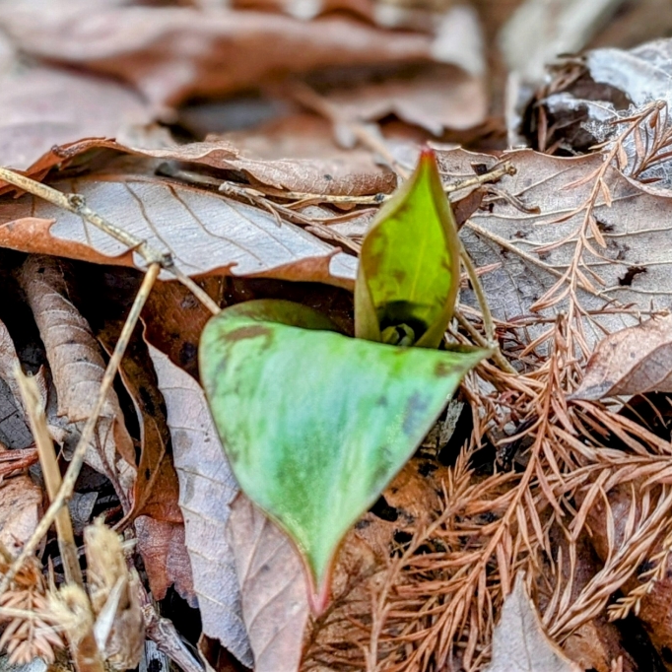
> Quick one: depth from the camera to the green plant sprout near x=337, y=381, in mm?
214 mm
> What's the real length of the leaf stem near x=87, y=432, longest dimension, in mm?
75 mm
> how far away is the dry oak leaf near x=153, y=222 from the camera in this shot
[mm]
283 mm
